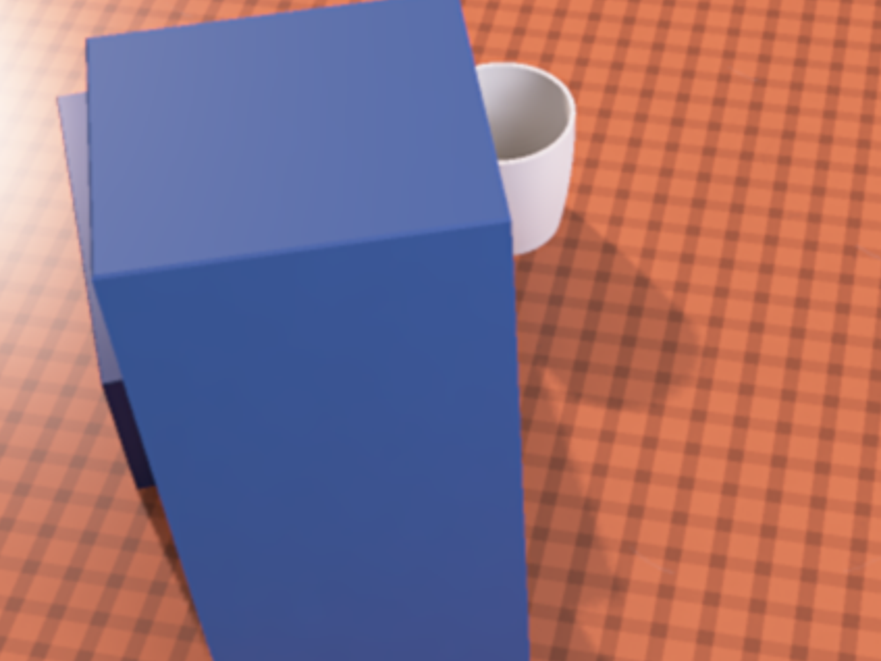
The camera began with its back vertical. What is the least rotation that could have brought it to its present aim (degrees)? 48
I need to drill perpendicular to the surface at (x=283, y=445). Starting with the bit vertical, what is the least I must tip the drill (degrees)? 90
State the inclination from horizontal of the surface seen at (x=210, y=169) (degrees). 0
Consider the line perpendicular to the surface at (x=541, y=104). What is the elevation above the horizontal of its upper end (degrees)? 3
